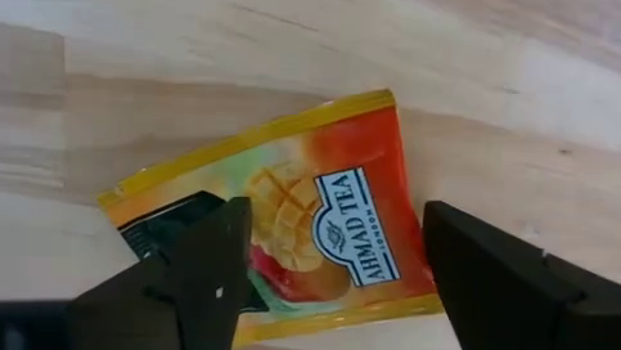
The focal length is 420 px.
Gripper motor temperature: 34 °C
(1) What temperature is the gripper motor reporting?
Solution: 34 °C
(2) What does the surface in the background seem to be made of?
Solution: Light-coloured wood
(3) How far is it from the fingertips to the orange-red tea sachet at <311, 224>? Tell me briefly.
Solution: 2.2 centimetres, roughly.
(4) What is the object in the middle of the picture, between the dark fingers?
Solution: A tea sachet
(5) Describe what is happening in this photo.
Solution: A brightly coloured Ahmad Tea sachet with a picture of mango on it lies on a pale surface with visible wood grain. Two dark gripper fingers reach in from the bottom of the view, on either side of part of the sachet.
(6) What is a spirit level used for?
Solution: It is used to check whether a surface is perfectly horizontal or vertical.
